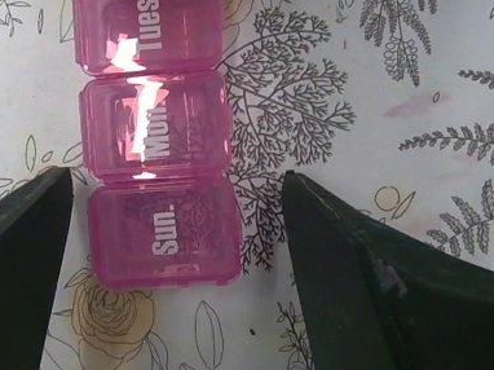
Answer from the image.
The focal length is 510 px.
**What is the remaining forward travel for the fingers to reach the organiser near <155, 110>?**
0.006 metres

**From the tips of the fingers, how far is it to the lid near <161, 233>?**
0.020 metres

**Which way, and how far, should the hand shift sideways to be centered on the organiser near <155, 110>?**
0.005 metres to the left

